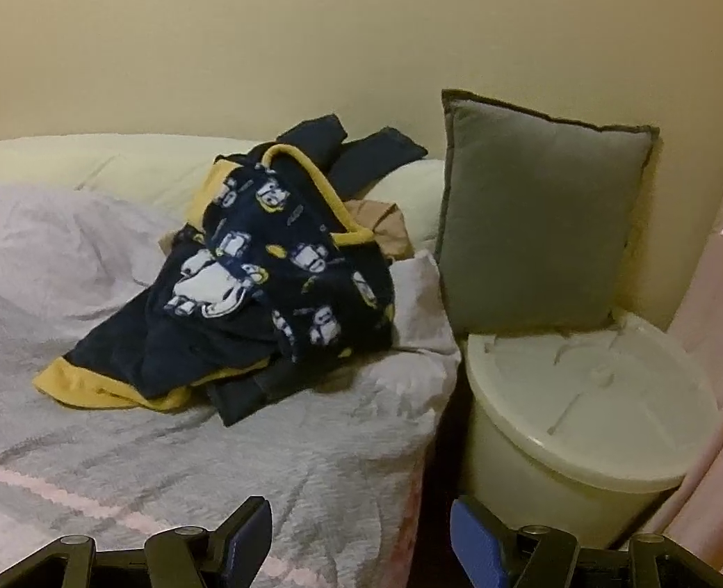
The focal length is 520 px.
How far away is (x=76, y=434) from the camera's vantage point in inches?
24.43

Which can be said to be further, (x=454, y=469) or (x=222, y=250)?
(x=454, y=469)

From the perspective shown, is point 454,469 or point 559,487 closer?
point 559,487

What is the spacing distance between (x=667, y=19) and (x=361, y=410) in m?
0.884

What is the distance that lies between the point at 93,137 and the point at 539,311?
1.001 meters

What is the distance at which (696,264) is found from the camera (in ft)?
3.060

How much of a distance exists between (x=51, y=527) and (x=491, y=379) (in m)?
0.674

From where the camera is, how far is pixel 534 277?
2.825 feet

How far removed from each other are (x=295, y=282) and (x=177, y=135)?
1.939 ft

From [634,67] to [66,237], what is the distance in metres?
1.082

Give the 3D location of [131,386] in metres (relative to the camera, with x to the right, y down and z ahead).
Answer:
(-0.324, 0.121, 0.671)

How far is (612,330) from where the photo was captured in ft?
3.152

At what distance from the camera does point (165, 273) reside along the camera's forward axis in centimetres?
78.2

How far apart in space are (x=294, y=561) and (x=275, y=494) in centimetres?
8.6

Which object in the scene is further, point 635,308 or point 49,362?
point 635,308

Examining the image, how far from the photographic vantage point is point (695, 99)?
2.588 feet

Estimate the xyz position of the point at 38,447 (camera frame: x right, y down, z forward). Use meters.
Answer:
(-0.450, 0.192, 0.594)

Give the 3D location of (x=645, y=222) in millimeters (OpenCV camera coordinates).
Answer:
(565, -165, 928)

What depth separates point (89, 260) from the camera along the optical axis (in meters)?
0.854

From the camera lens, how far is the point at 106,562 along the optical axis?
0.249 ft

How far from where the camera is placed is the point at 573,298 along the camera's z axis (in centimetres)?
89.2
